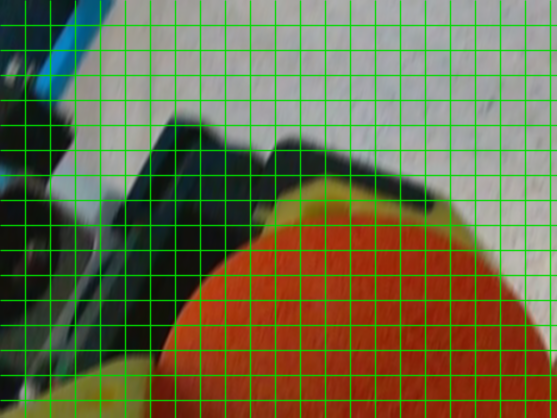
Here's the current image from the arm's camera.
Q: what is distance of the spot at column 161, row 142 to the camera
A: Approximately 18.5 cm.
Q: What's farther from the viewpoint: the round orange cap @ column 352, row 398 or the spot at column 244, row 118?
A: The more distant is the spot at column 244, row 118.
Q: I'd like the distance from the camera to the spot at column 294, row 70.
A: 49.4 cm from the camera.
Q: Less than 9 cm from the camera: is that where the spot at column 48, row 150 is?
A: no
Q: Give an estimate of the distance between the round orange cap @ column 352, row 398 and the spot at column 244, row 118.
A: approx 44.8 cm
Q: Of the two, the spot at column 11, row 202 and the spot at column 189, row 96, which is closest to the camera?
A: the spot at column 11, row 202
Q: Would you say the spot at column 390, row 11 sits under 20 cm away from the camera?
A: no
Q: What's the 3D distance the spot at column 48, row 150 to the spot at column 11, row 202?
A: Estimated: 2.5 cm.
